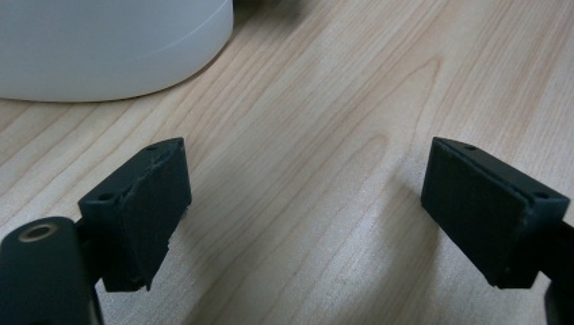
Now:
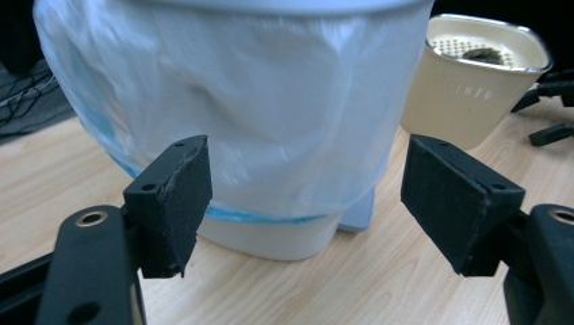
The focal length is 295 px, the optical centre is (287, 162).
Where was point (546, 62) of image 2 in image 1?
out of view
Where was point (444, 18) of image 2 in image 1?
out of view
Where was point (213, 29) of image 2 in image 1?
out of view
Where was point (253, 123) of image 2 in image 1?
out of view
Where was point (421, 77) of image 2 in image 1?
out of view
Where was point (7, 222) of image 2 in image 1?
out of view
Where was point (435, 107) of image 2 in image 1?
out of view
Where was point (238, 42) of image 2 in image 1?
out of view
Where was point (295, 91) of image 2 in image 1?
out of view
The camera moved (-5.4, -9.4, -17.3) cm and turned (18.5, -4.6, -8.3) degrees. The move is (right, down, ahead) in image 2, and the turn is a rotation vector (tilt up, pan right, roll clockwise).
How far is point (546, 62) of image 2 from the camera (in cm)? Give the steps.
Same point in image 1: out of view, so can't triangulate
Depth by eye ~ 33.3 cm
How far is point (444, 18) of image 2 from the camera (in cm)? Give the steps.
Same point in image 1: out of view, so can't triangulate
Depth by eye ~ 41.2 cm
